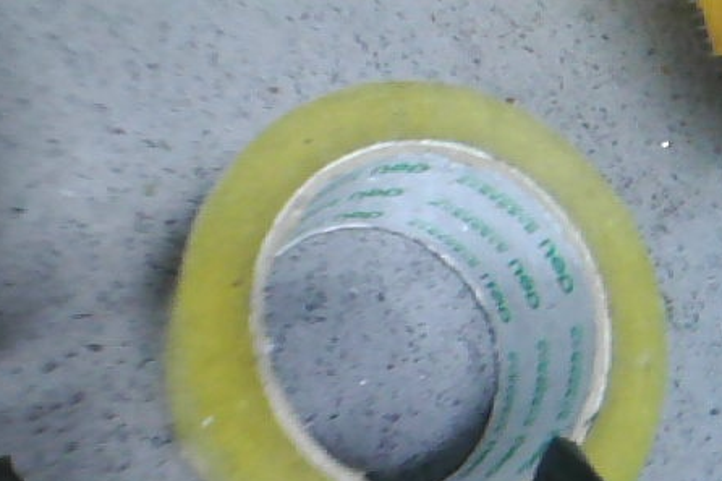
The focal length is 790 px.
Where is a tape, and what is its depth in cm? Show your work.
Location: (442, 167)
Endpoints: (180, 285), (663, 388)
Span in pixels = sqrt((663 - 180)^2 + (388 - 285)^2) = 494 px
Actual span ≈ 10.7 cm
Distance = focal length * actual span / span in pixels = 790 * 10.7 / 494 = 17.1 cm
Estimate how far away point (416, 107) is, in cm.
17.7
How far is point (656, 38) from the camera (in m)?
0.257
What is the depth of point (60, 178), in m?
0.204
